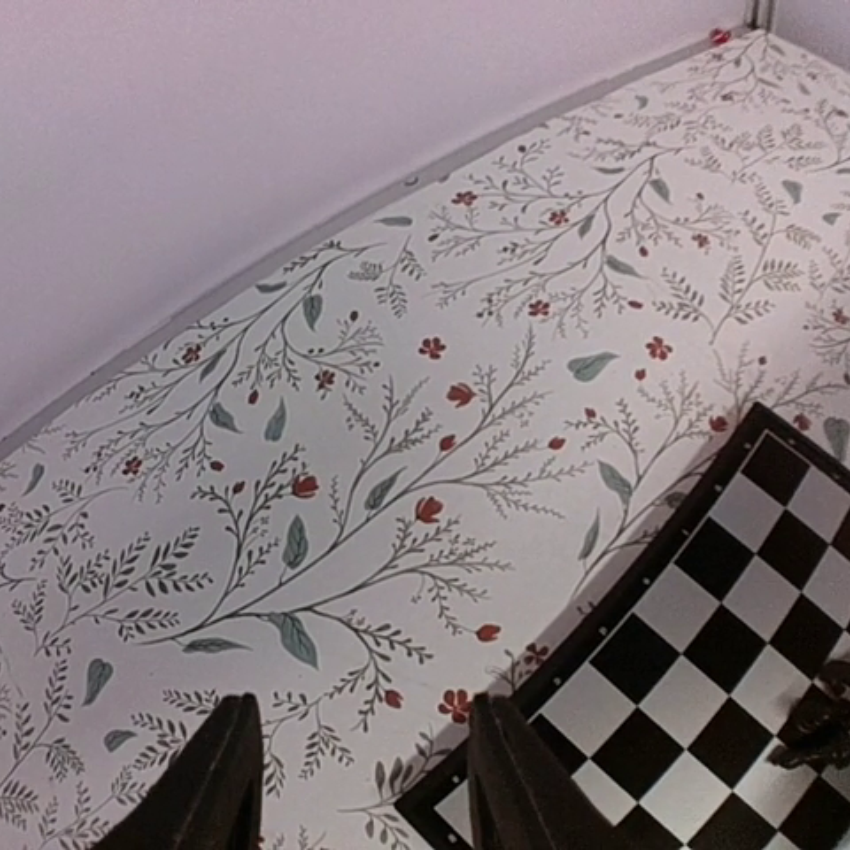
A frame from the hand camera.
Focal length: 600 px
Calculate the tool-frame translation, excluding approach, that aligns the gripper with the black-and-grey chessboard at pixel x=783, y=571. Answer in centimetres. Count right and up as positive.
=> (20.4, -8.4)
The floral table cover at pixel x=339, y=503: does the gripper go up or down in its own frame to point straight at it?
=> down
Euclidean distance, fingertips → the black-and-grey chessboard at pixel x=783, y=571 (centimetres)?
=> 25.2
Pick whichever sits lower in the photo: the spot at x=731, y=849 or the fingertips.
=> the spot at x=731, y=849
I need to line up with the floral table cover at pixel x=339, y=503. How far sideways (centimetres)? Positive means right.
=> -1.5
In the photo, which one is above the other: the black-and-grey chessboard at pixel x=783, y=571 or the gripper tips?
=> the black-and-grey chessboard at pixel x=783, y=571
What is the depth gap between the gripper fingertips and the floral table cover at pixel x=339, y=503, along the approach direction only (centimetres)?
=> 22.1
